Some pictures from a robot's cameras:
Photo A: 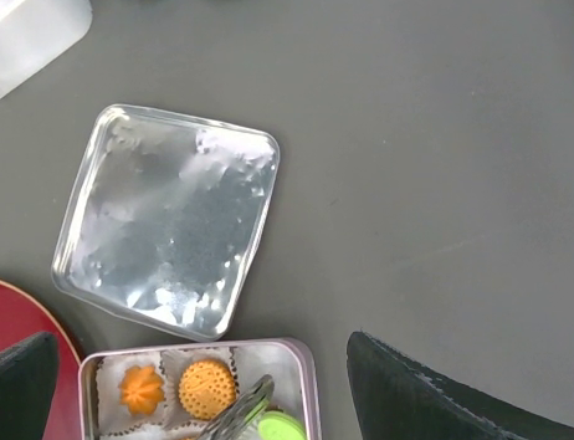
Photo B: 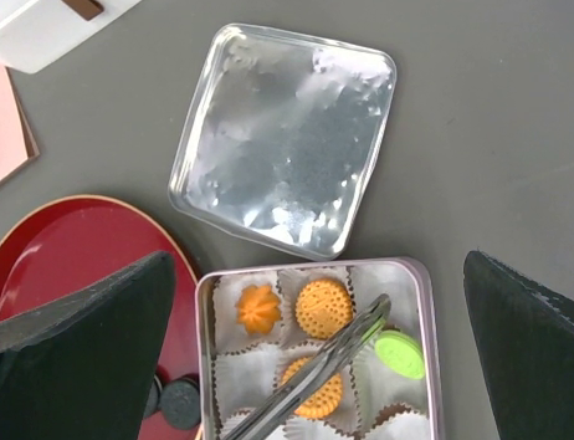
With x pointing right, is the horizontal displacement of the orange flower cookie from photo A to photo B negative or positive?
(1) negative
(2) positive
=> (2)
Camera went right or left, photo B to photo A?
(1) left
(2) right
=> (2)
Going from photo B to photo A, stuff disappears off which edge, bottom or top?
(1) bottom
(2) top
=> (1)
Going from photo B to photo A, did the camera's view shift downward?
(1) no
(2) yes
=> (1)
